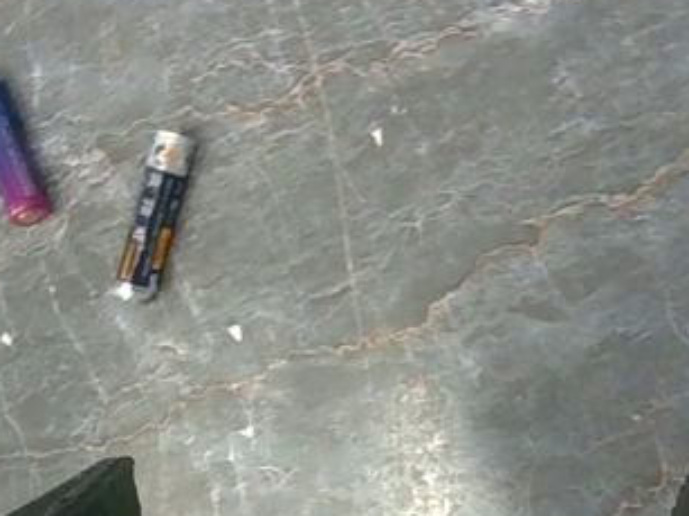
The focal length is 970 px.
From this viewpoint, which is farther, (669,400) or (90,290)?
(90,290)

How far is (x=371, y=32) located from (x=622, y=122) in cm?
6.2

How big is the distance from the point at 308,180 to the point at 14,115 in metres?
0.091

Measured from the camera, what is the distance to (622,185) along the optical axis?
198 millimetres

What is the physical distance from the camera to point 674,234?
7.59 inches

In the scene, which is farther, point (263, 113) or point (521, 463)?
point (263, 113)

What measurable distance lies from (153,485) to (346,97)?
106 millimetres

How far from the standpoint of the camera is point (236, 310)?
236mm

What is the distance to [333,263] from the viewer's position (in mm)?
226

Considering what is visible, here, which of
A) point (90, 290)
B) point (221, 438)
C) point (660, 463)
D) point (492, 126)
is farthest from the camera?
point (90, 290)

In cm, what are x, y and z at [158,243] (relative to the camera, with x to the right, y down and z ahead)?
(-4.5, -0.3, 24.1)

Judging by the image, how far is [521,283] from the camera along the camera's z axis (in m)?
0.206

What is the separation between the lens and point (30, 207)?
0.258 meters

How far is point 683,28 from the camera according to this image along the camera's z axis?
0.644 feet

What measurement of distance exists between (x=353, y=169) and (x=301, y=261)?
0.024 m

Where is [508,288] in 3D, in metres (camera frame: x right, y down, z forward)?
(0.035, 0.007, 0.207)

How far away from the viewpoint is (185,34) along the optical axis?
0.250 m

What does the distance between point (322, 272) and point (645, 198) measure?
2.94 inches

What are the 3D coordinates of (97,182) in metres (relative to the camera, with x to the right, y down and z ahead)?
(-0.063, -0.019, 0.258)

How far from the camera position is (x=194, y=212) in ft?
0.800

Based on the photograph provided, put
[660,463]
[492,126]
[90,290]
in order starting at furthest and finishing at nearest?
[90,290] → [492,126] → [660,463]
